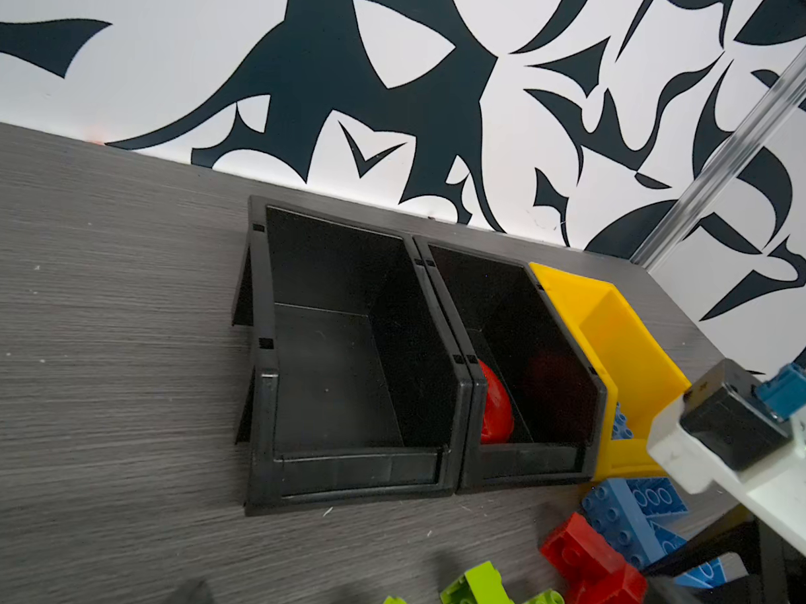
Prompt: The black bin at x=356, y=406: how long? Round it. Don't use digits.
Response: Nineteen centimetres

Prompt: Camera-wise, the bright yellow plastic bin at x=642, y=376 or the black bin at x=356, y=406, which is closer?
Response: The black bin

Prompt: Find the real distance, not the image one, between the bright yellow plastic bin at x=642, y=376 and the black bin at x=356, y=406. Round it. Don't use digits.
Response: Twenty-seven centimetres

